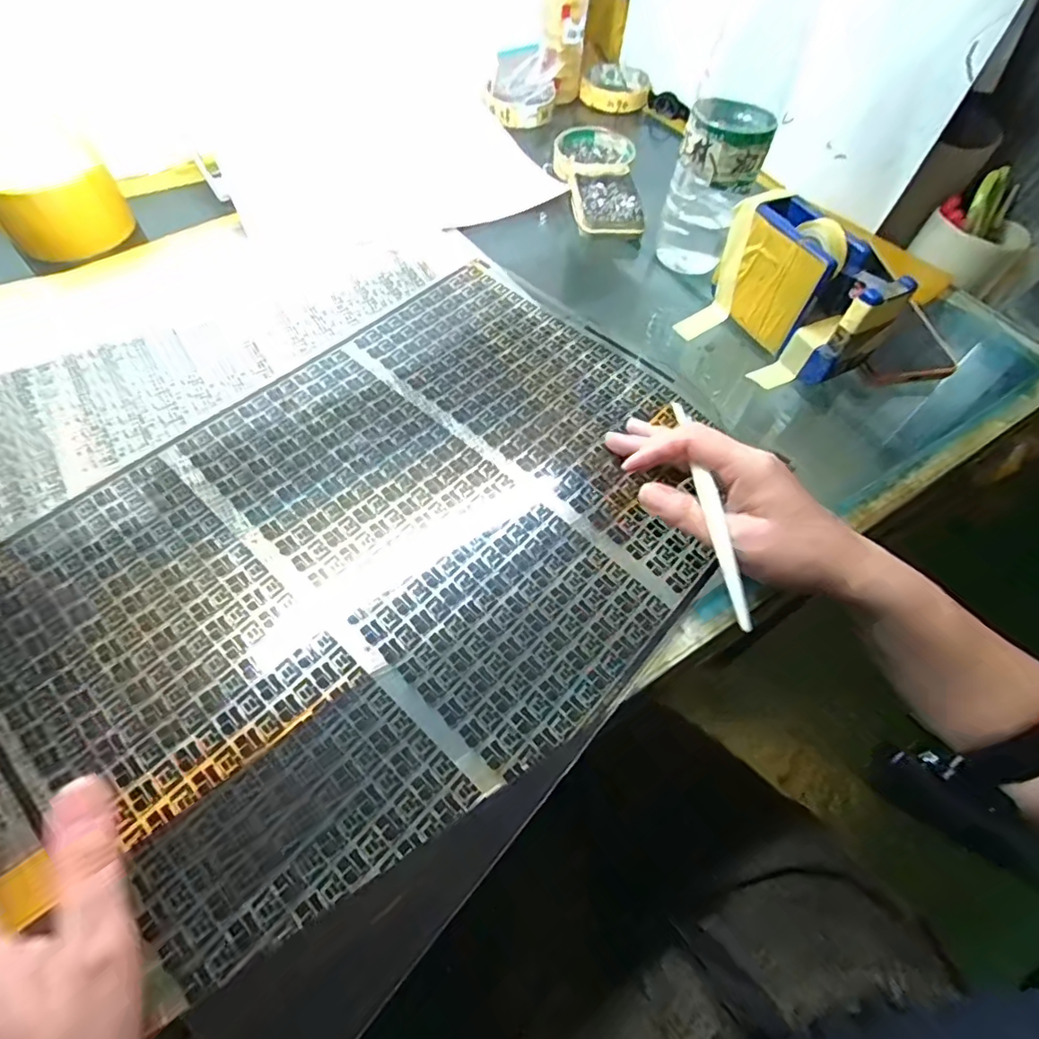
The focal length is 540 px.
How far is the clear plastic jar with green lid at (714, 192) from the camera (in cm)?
44.4
